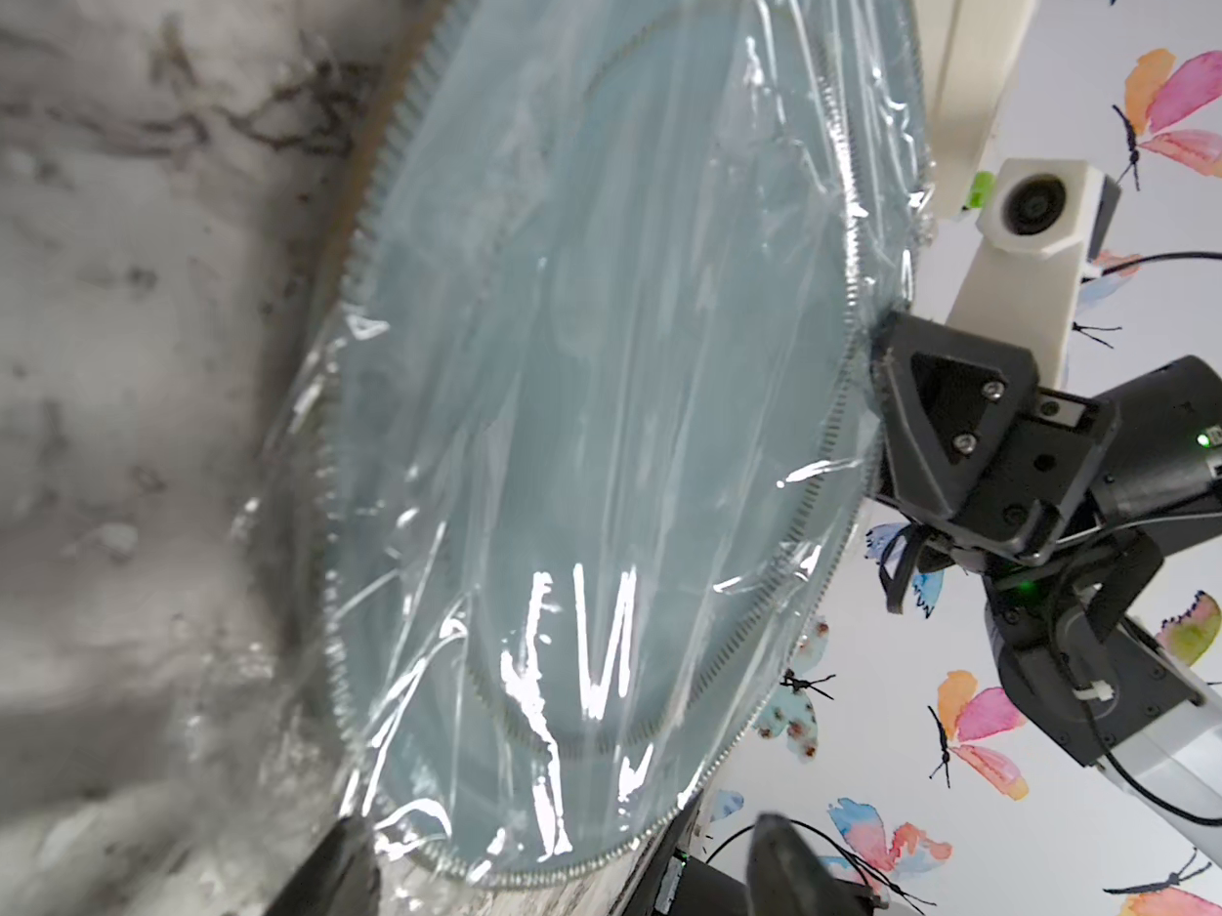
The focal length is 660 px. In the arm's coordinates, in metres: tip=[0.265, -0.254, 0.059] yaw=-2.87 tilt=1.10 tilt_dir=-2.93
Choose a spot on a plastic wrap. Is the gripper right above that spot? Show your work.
Plastic wrap: pixel (579, 439)
Where the gripper would land: (382, 753)
Gap right in the picture ≈ 0.042 m
Gap up in the picture ≈ 0.038 m
Picture right, in the arm's axes = (cos(yaw), sin(yaw)) = (cos(-2.87), sin(-2.87)) = (-0.963, -0.268)
Picture up, in the arm's axes = (-sin(yaw), cos(yaw)) = (0.268, -0.963)
Move = gap right × picture right + gap up × picture up = 0.042 × (-0.963, -0.268) + 0.038 × (0.268, -0.963) = (-0.030, -0.048) m
New position = tip + move = (0.265, -0.254) + (-0.030, -0.048) = (0.235, -0.302) m
Distance to move = √((-0.030)² + (-0.048)²) = 0.057 m
Lined up (within 0.02 m)? 0.057 ≥ 0.02, so no
